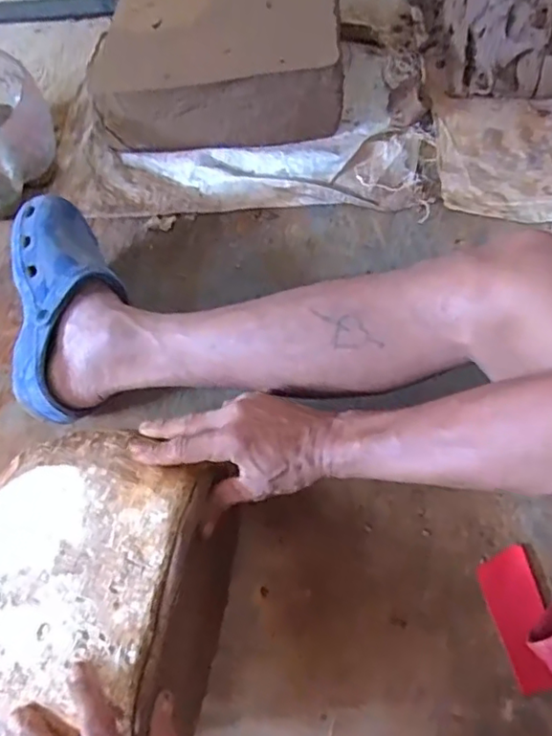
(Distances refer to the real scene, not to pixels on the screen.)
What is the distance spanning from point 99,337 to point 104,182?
1.061 feet

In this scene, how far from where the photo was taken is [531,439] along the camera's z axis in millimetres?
393

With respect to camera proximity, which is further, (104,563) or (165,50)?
(165,50)

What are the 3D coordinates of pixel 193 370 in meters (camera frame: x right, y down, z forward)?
(-0.079, 0.002, 0.568)

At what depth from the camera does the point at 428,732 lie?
48.8cm

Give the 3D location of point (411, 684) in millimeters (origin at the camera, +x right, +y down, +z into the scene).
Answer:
(113, 263, 500)

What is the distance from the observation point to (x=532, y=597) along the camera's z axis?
0.523m

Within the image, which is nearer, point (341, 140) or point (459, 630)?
point (459, 630)

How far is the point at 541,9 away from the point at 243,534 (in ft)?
2.268

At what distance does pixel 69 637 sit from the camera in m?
0.434

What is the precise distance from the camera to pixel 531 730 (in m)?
0.481

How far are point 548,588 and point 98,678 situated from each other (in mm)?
381

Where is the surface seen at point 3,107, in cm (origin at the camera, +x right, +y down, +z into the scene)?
(-40.5, -38.8, 87.0)

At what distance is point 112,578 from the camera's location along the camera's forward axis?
0.449 meters

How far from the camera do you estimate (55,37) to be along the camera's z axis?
100.3 centimetres

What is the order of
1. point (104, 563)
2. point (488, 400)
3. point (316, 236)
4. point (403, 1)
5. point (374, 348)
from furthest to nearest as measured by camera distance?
1. point (403, 1)
2. point (316, 236)
3. point (374, 348)
4. point (104, 563)
5. point (488, 400)

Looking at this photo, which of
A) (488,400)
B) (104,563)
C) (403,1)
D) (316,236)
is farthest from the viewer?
(403,1)

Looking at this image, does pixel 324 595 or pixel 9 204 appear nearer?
pixel 324 595

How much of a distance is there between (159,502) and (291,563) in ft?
0.511

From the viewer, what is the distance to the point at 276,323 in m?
0.527

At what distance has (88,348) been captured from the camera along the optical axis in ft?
1.927

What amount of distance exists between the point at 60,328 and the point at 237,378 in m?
0.200

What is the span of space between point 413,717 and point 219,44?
77.3 centimetres
